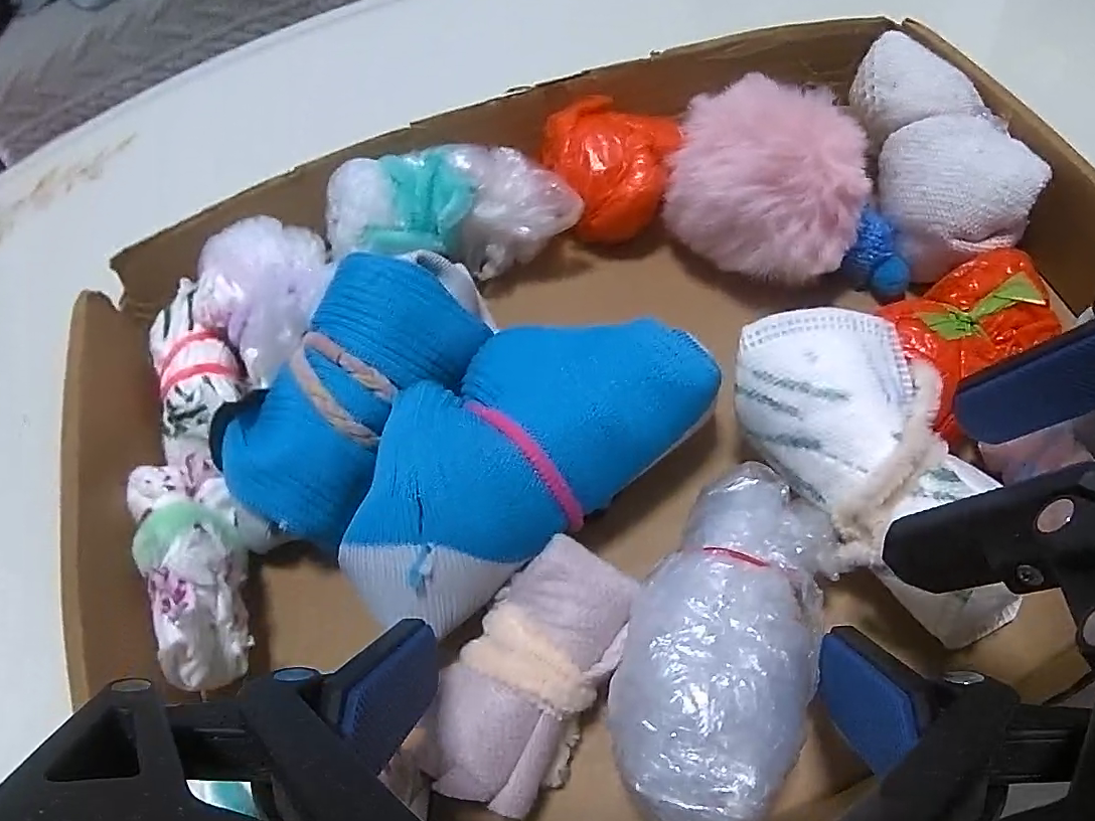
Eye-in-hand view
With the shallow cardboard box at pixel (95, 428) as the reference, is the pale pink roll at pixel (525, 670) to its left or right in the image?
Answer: Right.
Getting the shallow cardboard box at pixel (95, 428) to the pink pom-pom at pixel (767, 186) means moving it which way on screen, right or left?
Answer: Right.
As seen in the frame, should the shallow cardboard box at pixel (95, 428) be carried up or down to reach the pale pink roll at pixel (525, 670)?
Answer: Down.
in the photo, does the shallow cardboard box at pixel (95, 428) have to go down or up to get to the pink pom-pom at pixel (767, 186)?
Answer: Up.
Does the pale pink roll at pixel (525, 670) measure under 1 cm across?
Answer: No.
